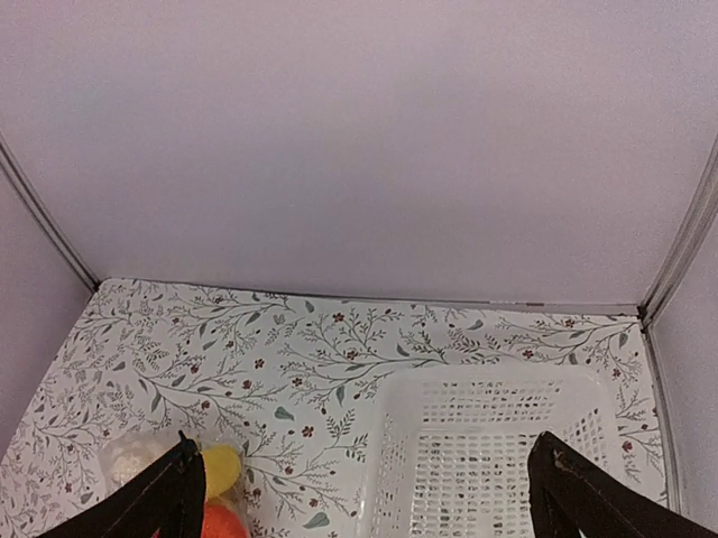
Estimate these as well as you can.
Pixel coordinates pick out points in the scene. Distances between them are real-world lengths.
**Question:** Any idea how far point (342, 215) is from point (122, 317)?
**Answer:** 0.523 meters.

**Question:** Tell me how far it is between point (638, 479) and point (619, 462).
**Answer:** 0.129 meters.

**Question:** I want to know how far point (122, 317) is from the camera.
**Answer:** 0.682 meters.

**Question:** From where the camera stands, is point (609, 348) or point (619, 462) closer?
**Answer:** Point (619, 462).

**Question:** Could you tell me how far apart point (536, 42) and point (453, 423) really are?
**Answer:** 0.448 meters.

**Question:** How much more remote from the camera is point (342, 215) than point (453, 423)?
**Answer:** 0.080 meters.

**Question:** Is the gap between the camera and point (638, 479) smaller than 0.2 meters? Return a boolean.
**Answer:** False

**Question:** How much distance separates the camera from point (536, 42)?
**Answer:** 0.309 meters.

